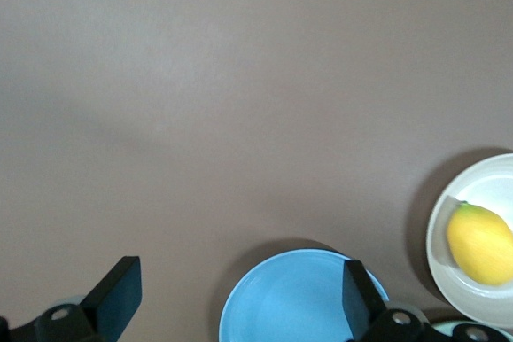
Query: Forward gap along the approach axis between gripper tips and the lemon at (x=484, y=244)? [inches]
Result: approximately 7.2 inches
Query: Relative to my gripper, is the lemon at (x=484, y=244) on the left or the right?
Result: right
